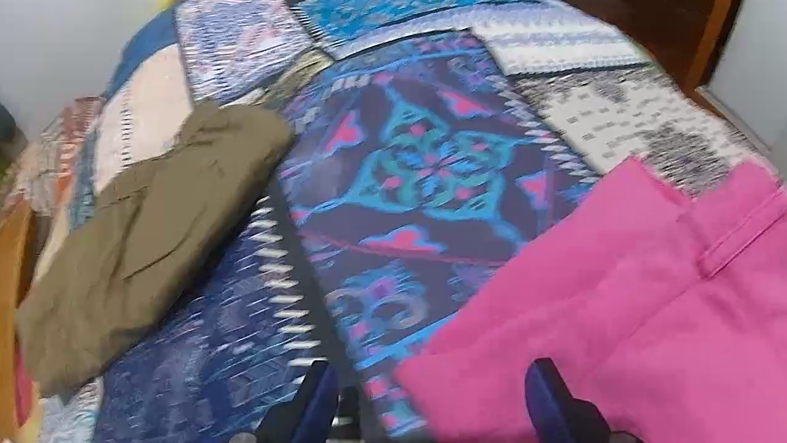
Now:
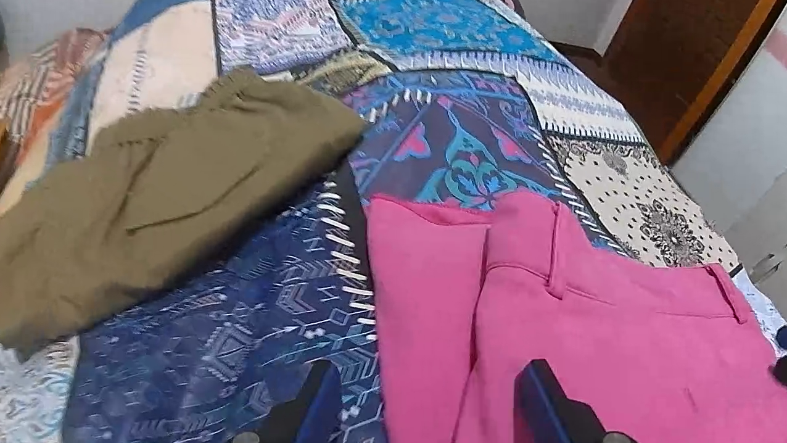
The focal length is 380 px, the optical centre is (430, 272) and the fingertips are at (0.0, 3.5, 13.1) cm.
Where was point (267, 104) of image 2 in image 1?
[220, 132]
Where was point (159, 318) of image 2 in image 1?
[155, 350]
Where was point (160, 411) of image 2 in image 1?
[156, 430]
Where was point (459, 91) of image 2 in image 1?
[398, 62]
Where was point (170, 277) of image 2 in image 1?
[160, 312]
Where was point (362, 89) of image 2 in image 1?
[303, 91]
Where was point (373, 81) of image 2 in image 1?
[313, 78]
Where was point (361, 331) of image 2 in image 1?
[281, 340]
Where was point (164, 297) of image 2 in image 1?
[161, 330]
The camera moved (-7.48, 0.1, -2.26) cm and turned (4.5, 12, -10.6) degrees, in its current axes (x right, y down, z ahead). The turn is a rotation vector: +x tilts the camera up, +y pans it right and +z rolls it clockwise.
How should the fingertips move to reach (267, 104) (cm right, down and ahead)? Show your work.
Same point in image 1: (220, 132)
Lens distortion: too large to triangulate
Depth by eye ≈ 26.1 cm
Right of the camera ≈ -13.0 cm
Down from the camera ≈ -13.4 cm
From the fingertips = (right, down, depth) − fingertips = (-13.0, -13.4, 26.1) − (0.0, 3.5, 13.1) = (-13.0, -16.9, 13.0) cm
Between the fingers? no
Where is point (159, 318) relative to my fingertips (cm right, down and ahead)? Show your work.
Same point in image 1: (155, 350)
Lens distortion: too large to triangulate
Depth by eye ≈ 17.8 cm
Right of the camera ≈ -15.8 cm
Down from the camera ≈ 2.7 cm
From the fingertips = (right, down, depth) − fingertips = (-15.8, 2.7, 17.8) − (0.0, 3.5, 13.1) = (-15.8, -0.8, 4.7) cm
Between the fingers? no
